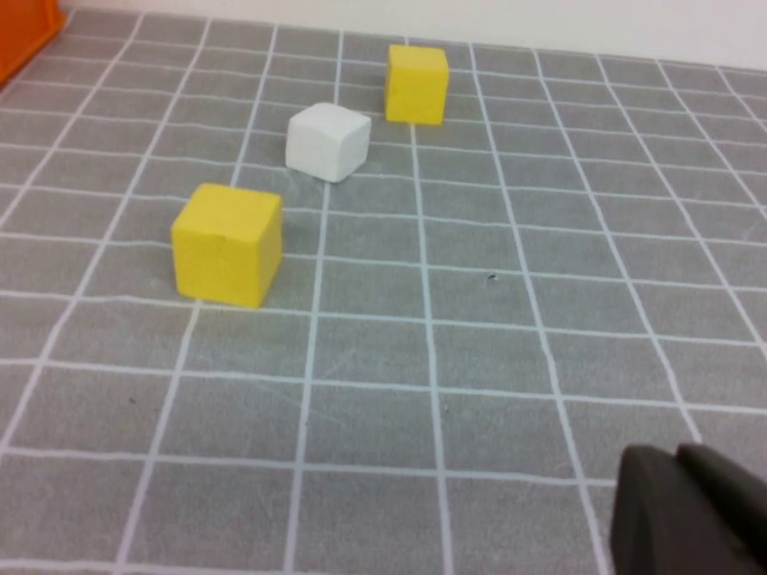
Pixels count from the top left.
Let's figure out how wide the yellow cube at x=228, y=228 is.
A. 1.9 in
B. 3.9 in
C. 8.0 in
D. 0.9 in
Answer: A
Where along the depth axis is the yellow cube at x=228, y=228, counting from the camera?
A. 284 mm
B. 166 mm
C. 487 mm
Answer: A
